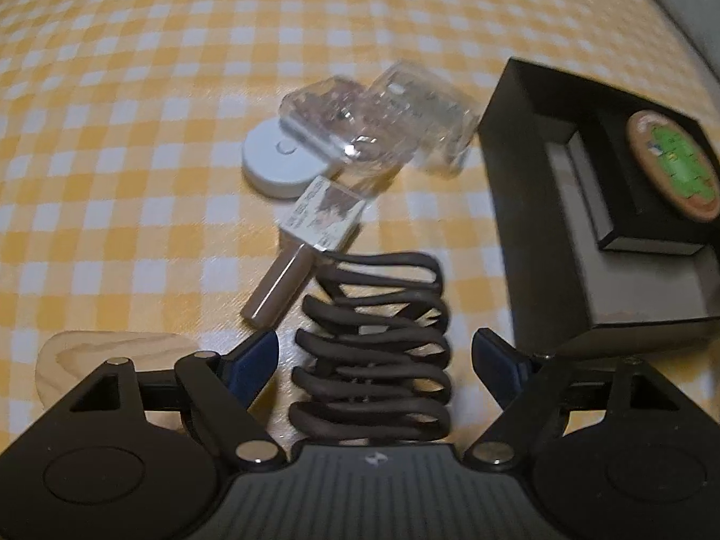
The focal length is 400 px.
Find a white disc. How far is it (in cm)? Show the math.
Location: (277, 162)
Edge pixels: (253, 188), (296, 141)
Size in pixels = sqrt((296 - 253)^2 + (188 - 141)^2) = 64 px
Actual size: about 3.7 cm
Distance = focal length * actual size / size in pixels = 400 * 3.7 / 64 = 23.1 cm
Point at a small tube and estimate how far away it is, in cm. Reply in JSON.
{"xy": [277, 287], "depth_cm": 18.3}
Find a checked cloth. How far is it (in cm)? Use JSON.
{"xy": [161, 38], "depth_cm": 25.7}
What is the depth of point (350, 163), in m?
0.23
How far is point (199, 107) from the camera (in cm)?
23.9
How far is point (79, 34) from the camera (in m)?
0.24
